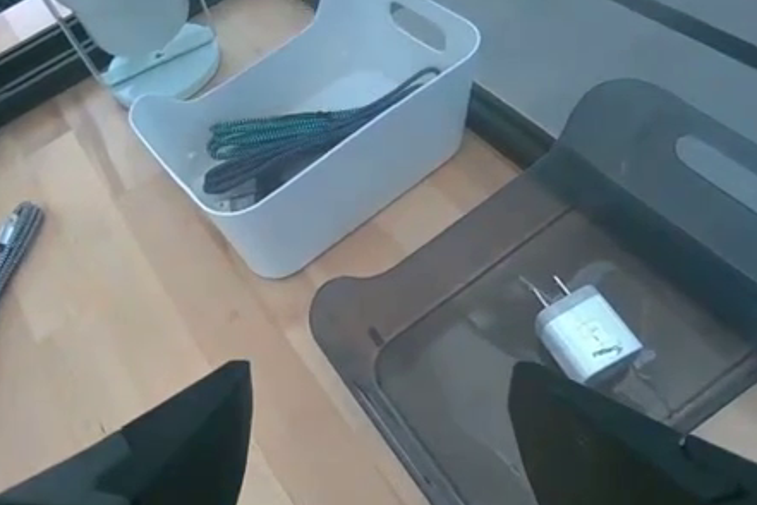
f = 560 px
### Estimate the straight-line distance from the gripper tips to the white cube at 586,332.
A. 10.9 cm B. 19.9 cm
B. 19.9 cm

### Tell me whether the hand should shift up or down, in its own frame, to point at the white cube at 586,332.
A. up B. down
B. down

